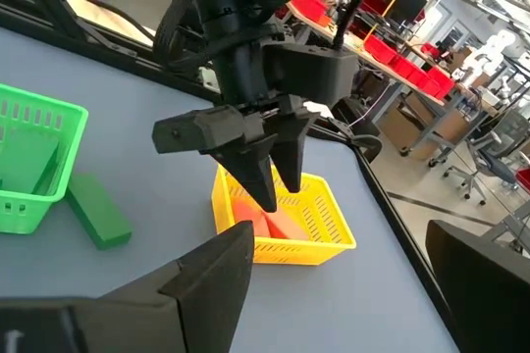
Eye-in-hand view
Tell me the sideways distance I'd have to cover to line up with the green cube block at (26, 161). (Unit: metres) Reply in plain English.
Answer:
The lateral shift required before the jaws line up with the green cube block at (26, 161) is 0.237 m to the left.
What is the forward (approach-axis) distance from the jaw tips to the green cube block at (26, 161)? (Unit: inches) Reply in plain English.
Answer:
The forward offset of the green cube block at (26, 161) from the gripper's fingertips along the approach axis is 5.7 in.
